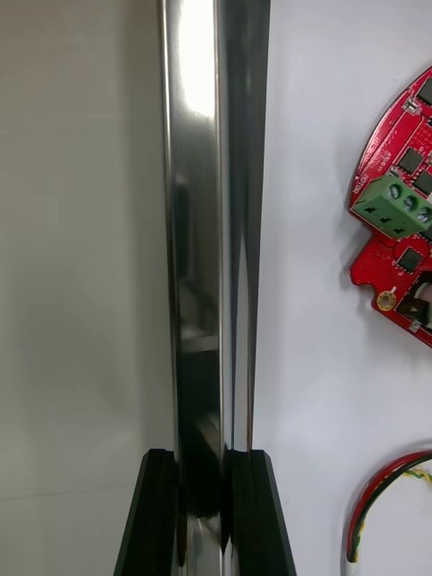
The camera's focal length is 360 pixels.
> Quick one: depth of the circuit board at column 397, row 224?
~9.8 cm
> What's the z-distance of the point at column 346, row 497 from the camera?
~12.9 cm
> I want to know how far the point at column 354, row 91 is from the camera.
~9.9 cm
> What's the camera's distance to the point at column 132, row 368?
~11.0 cm
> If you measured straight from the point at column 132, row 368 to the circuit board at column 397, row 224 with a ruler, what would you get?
~8.8 cm
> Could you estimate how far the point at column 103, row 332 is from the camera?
~10.7 cm
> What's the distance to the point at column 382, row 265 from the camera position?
~10.6 cm
